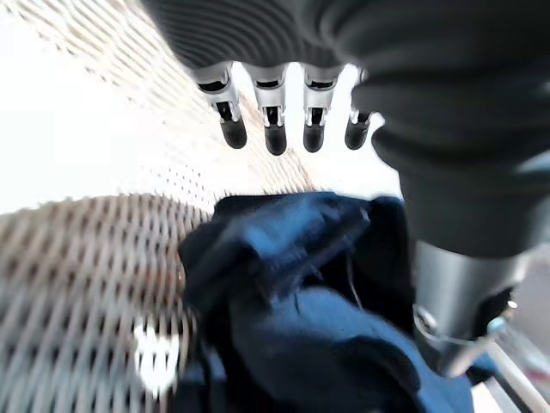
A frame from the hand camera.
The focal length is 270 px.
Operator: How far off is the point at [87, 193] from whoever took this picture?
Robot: It's 12.5 cm away.
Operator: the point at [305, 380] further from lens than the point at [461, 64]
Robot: yes
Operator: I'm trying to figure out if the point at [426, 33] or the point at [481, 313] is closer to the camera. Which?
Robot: The point at [426, 33], by the look of it.
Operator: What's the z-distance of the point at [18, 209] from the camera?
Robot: Depth: 9.9 cm.
